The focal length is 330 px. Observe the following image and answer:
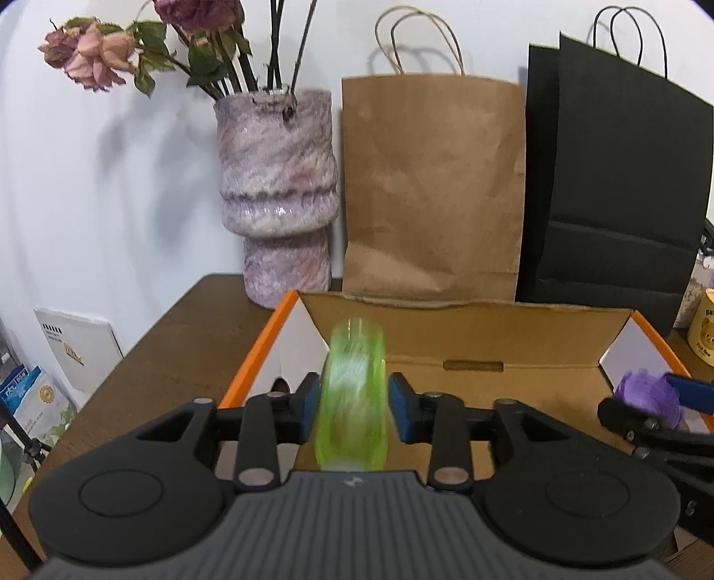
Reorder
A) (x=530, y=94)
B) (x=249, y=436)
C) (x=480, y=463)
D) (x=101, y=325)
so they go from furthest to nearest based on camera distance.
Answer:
1. (x=101, y=325)
2. (x=530, y=94)
3. (x=480, y=463)
4. (x=249, y=436)

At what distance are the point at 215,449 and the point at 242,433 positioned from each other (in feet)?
0.05

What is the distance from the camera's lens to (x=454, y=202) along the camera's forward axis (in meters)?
0.33

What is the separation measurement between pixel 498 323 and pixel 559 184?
5.99 inches

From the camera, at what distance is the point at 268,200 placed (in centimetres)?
30.4

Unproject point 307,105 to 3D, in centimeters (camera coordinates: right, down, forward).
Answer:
(-4.5, -18.1, 27.4)

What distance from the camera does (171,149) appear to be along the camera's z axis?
1.346 feet

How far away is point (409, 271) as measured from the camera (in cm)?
37.5

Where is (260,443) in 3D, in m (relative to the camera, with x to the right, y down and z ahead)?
(-0.023, 0.035, 0.072)

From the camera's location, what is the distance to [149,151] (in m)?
0.41

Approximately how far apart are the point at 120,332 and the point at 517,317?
2.526ft

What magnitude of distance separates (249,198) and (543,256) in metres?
0.30

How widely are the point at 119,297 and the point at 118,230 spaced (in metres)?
0.16

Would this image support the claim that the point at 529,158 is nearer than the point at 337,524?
No

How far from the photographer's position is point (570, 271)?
30.3 centimetres

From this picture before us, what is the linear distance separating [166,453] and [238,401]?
112 mm

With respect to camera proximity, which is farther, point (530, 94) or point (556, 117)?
point (530, 94)

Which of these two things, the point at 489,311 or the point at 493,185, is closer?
the point at 489,311

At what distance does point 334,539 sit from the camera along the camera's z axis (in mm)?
43

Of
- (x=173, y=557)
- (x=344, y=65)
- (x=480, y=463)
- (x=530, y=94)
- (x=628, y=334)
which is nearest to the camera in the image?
(x=173, y=557)

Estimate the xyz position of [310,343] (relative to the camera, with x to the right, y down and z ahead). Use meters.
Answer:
(-0.037, 0.038, 0.272)

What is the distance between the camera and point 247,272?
1.249 ft

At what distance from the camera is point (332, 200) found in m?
0.34
